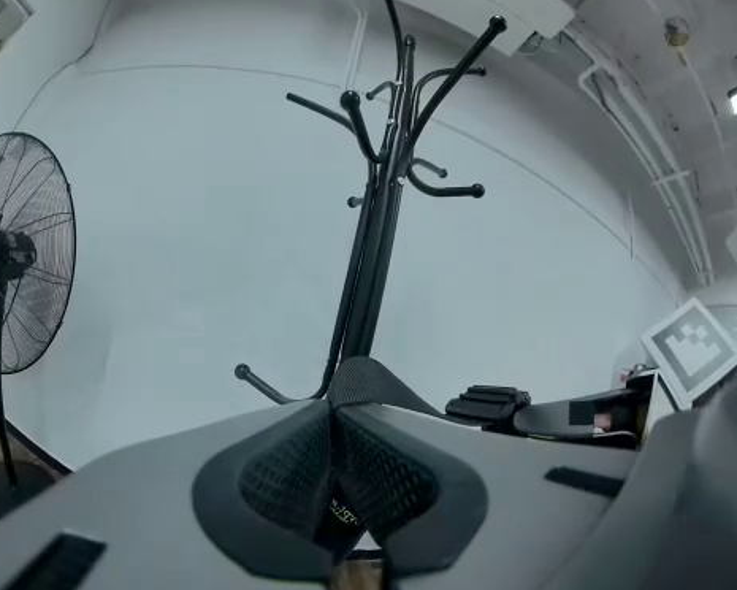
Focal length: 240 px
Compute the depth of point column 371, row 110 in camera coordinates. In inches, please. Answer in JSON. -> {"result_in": 39.2}
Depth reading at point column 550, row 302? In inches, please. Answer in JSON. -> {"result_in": 51.4}
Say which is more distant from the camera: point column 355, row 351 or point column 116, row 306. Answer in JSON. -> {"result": "point column 116, row 306"}
